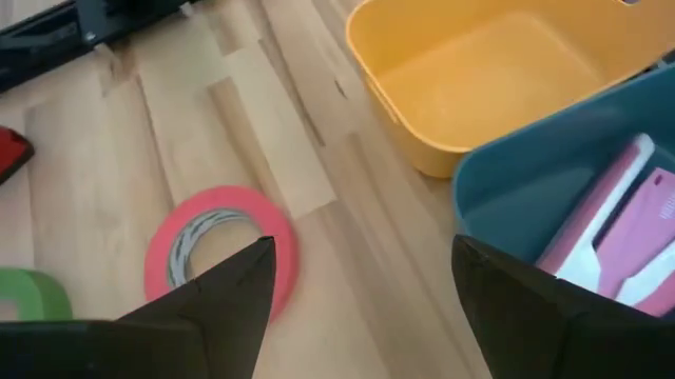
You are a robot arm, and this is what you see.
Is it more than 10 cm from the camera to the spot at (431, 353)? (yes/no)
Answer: Yes.
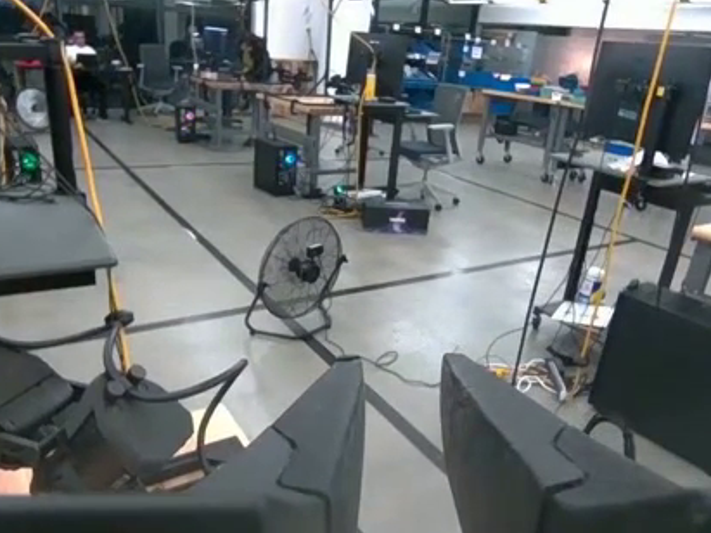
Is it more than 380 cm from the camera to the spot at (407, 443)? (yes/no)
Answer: No.
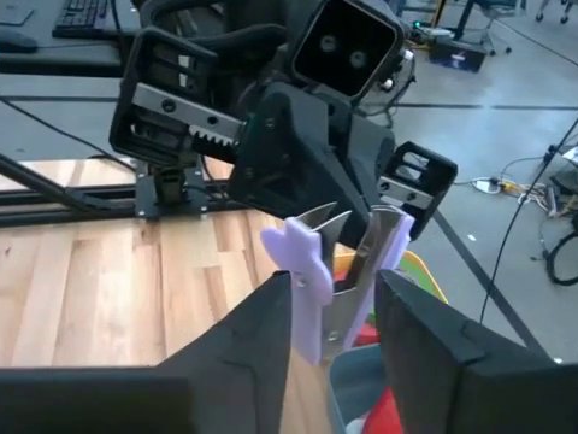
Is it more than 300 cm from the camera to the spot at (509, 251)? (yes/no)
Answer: No.
